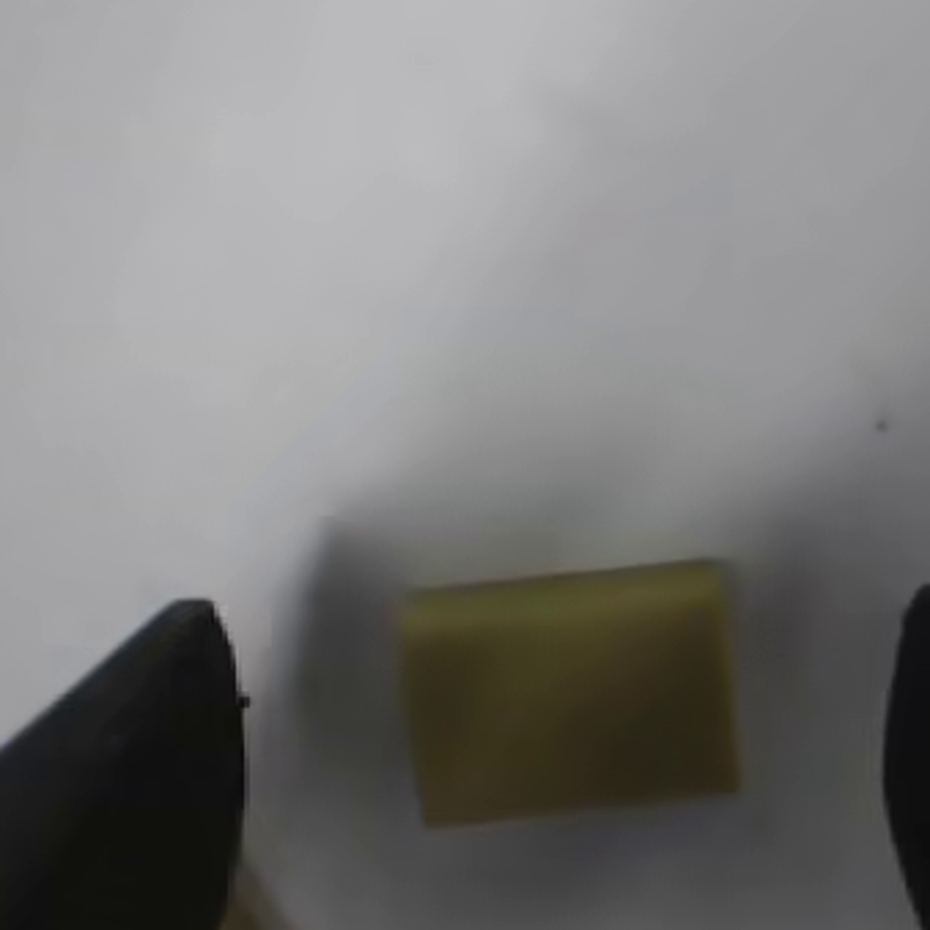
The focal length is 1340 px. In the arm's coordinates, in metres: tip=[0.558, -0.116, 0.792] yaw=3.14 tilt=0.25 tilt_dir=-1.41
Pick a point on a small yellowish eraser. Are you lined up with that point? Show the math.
Small yellowish eraser: at (566, 689)
Spot straight below the gripper: (572, 688)
Offset right in the picture: about -0.001 m
Offset up in the picture: about 0.000 m
Picture right, in the arm's axes = (cos(yaw), sin(yaw)) = (cos(3.14), sin(3.14)) = (-1.000, 0.002)
Picture up, in the arm's axes = (-sin(yaw), cos(yaw)) = (-0.002, -1.000)
Move = offset right * picture right + offset up * picture up = -0.001 * (-1.000, 0.002) + 0.000 * (-0.002, -1.000) = (0.001, 0.000) m
New position = tip + move = (0.558, -0.116) + (0.001, 0.000) = (0.559, -0.116) m
Distance to move = sqrt(0.001^2 + 0.000^2) = 0.001 m
Lined up (within 0.02 m)? 0.001 < 0.02, so yes
